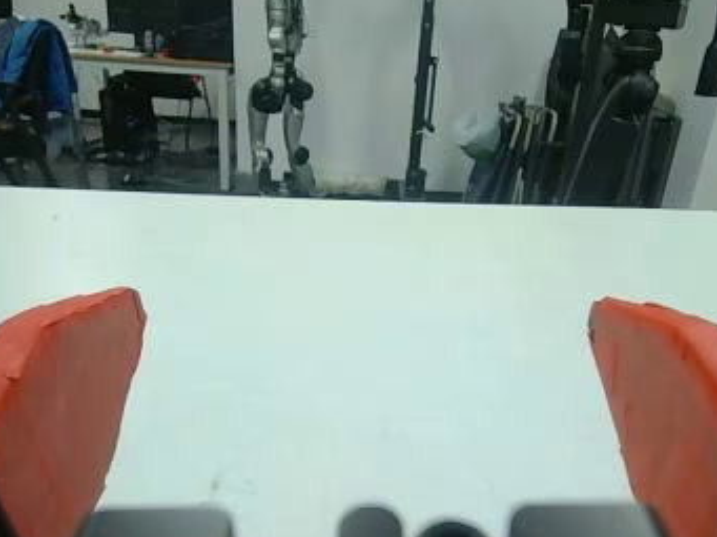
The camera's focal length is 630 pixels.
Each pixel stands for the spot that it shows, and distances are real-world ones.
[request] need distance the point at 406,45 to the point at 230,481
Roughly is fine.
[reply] About 2.91 metres.
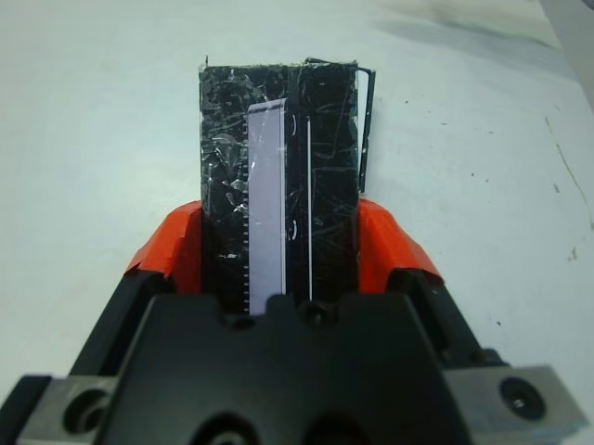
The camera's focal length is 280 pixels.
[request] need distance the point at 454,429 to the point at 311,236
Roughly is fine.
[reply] About 0.08 metres.
